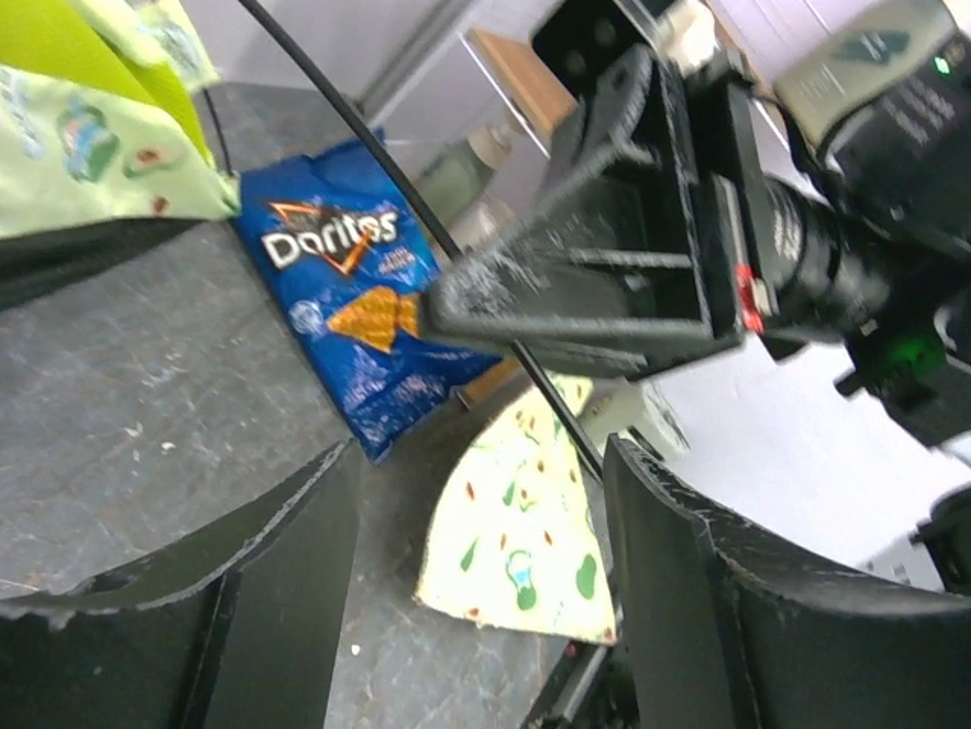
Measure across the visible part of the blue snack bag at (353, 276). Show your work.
True size ≈ 27.9 cm
Edges: (287, 160), (431, 410)
Apparent size = √((431 − 287)² + (410 − 160)²) = 289 px
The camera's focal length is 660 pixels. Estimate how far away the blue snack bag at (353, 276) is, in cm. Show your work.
Depth = focal length × true size ÷ apparent size = 660 × 27.9 ÷ 289 = 63.7 cm
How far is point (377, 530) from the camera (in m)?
0.560
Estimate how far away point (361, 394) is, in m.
0.597
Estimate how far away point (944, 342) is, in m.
0.251
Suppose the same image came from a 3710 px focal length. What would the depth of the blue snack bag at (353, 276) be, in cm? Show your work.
Depth = focal length × true size ÷ apparent size = 3710 × 27.9 ÷ 289 = 358.2 cm
